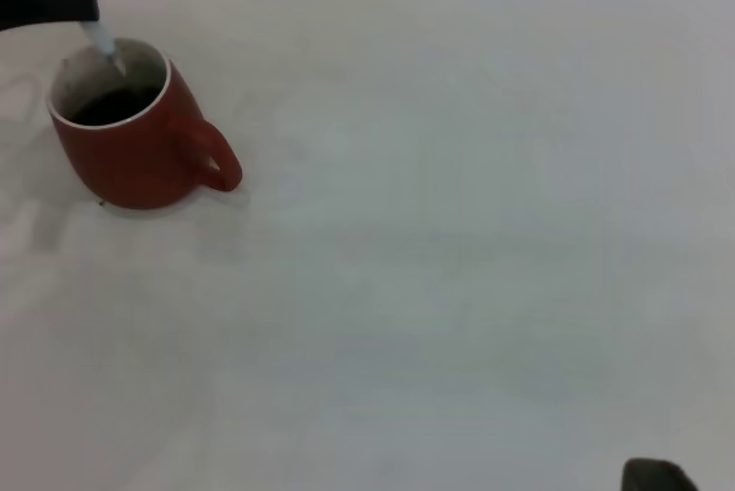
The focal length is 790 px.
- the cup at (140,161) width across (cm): 9.0
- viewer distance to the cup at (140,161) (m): 0.516
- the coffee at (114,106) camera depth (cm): 54.7
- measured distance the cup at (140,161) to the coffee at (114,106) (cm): 6.0
